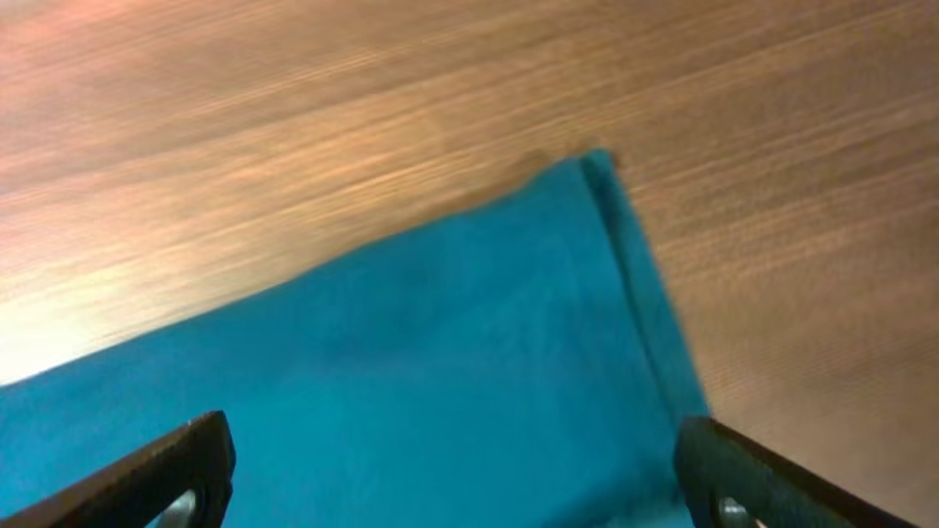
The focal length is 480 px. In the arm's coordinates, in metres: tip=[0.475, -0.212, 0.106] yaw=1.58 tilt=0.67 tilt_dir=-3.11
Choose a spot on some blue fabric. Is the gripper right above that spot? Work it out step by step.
Blue fabric: pixel (451, 383)
Spot straight below the gripper: (470, 404)
Offset right in the picture ≈ -0.009 m
Offset up in the picture ≈ 0.009 m
Picture right, in the arm's axes = (cos(yaw), sin(yaw)) = (cos(1.58), sin(1.58)) = (-0.009, 1.000)
Picture up, in the arm's axes = (-sin(yaw), cos(yaw)) = (-1.000, -0.009)
Move = offset right * picture right + offset up * picture up = -0.009 * (-0.009, 1.000) + 0.009 * (-1.000, -0.009) = (-0.009, -0.009) m
Goal = tip + move = (0.475, -0.212) + (-0.009, -0.009) = (0.466, -0.221) m
Distance to move = sqrt((-0.009)^2 + (-0.009)^2) = 0.013 m
Lined up (within 0.02 m)? 0.013 < 0.02, so yes
